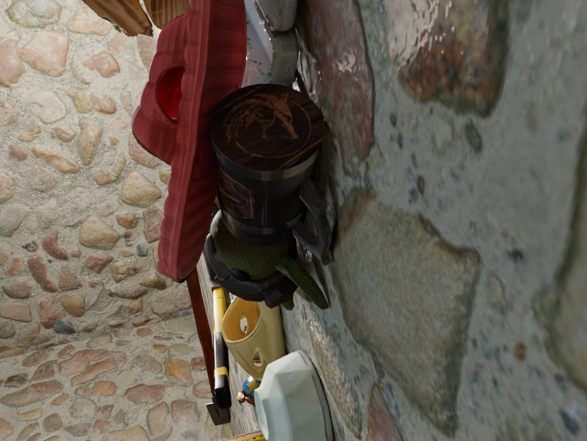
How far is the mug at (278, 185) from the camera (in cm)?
42.9
